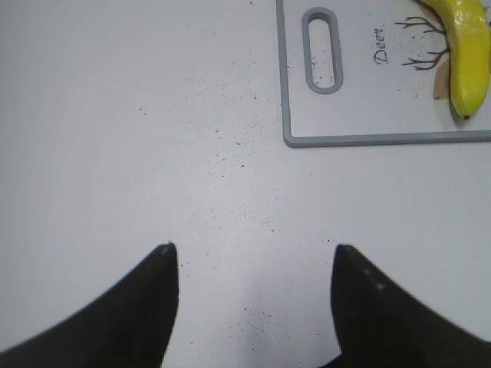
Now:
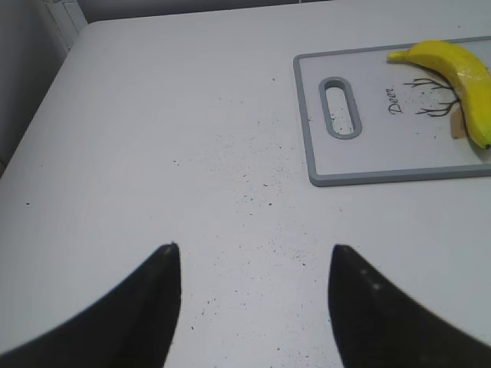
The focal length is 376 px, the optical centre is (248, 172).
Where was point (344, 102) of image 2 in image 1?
[327, 41]
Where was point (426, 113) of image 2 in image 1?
[413, 64]
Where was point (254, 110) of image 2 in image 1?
[228, 47]
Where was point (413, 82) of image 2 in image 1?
[405, 21]
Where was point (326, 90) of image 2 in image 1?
[309, 24]
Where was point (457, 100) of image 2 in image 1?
[447, 50]
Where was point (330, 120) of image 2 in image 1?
[310, 67]
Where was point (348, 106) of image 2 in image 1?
[332, 49]
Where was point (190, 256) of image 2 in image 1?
[163, 219]
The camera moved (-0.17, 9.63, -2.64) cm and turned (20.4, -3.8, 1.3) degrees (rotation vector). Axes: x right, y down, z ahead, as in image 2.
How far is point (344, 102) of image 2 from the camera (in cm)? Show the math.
In image 1: (327, 41)
Lens distortion: small
With the camera's turn undone = (327, 41) rotated by (-20.4, 3.8, -1.3) degrees = (347, 177)
Disparity in y = 177 - 102 = 75 px
Pixels from centre = 177 - 172 = 5 px
Depth = (focal length × move down - pixels from centre × move ahead) / disparity = (376 × 9.63 - 5 × (-2.64)) / 75 = (3620.88 - (-13.2)) / 75 = 3634.08 / 75 = 48.5 cm
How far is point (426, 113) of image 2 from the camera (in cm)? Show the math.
In image 1: (413, 64)
Lens distortion: small
With the camera's turn undone = (413, 64) rotated by (-20.4, 3.8, -1.3) degrees = (436, 196)
Disparity in y = 196 - 113 = 83 px
Pixels from centre = 196 - 172 = 24 px
Depth = (focal length × move down - pixels from centre × move ahead) / disparity = (376 × 9.63 - 24 × (-2.64)) / 83 = (3620.88 - (-63.36)) / 83 = 3684.24 / 83 = 44.4 cm
